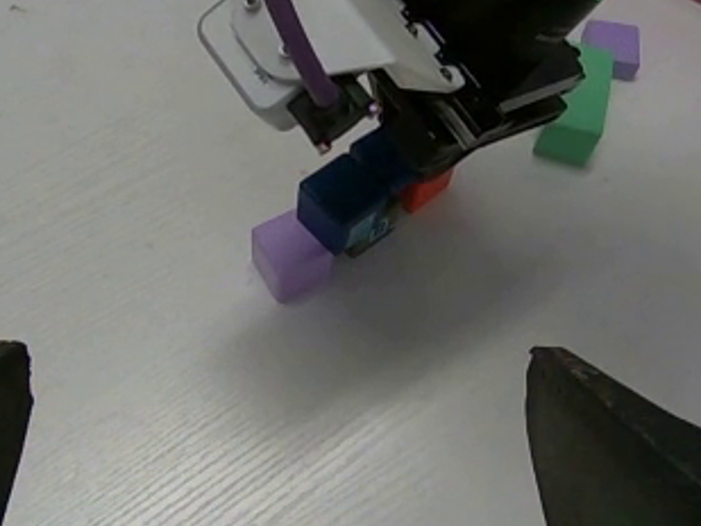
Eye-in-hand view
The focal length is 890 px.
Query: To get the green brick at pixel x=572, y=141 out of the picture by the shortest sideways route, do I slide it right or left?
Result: right
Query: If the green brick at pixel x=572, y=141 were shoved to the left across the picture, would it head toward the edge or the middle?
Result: the middle
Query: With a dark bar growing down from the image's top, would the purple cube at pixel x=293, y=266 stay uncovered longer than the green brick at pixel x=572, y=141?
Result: yes
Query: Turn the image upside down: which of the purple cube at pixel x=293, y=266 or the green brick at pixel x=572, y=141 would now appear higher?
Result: the purple cube
